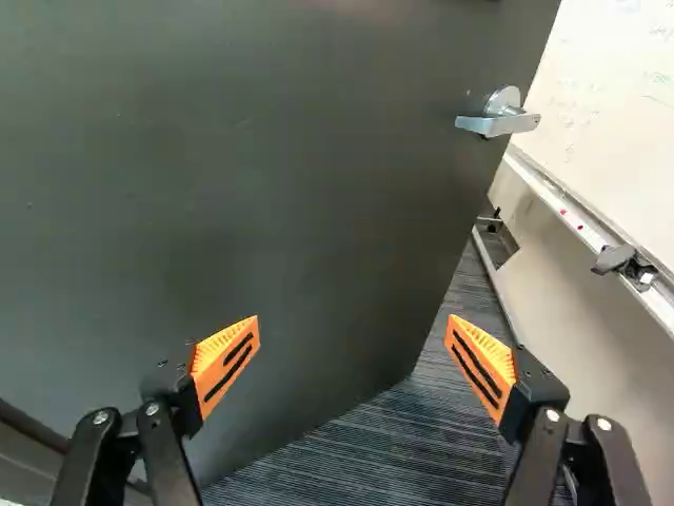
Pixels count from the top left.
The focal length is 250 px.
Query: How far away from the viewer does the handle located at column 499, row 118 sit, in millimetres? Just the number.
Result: 384
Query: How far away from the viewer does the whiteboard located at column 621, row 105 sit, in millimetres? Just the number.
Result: 751
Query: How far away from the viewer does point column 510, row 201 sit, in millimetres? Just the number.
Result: 1737
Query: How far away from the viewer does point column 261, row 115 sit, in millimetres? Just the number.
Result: 278
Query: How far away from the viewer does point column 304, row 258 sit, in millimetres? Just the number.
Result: 429
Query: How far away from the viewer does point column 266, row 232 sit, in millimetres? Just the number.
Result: 366
